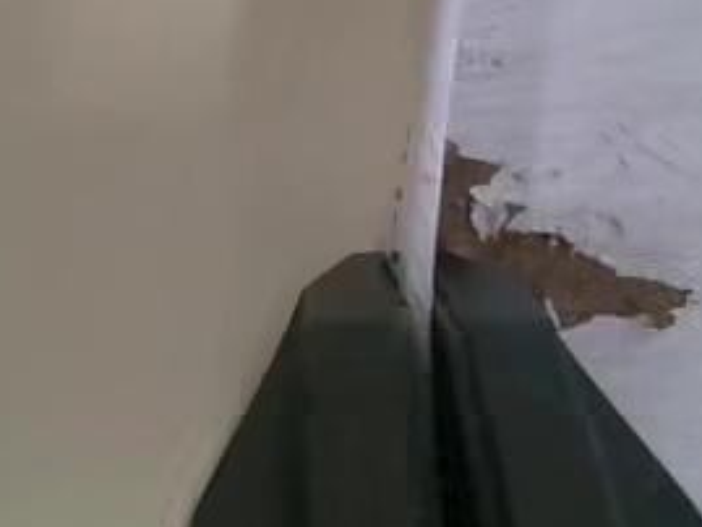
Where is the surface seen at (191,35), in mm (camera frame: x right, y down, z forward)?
(-18, -25, 112)

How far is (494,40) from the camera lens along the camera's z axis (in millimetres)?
107

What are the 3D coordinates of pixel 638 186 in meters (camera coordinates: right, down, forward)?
(0.031, -0.008, 0.112)

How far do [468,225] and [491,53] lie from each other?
1.8 cm

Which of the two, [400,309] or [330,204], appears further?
[330,204]

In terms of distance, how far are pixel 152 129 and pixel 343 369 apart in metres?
0.049

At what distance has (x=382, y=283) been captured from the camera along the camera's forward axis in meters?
0.086

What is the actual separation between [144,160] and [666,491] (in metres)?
0.067

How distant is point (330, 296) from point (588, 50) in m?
0.048

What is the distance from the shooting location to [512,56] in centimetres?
10.8

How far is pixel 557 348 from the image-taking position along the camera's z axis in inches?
2.93

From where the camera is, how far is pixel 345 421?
0.225ft

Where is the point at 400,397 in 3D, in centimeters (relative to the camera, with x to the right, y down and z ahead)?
(0.3, 0.9, 7.1)

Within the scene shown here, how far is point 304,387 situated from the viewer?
0.071m

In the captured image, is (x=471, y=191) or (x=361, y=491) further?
(x=471, y=191)

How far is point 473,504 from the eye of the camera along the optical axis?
6.6cm

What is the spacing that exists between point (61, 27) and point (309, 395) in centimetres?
6.1

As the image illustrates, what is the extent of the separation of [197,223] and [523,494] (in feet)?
0.189

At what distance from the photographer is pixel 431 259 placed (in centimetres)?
8.8

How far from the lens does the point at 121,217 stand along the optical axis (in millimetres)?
112
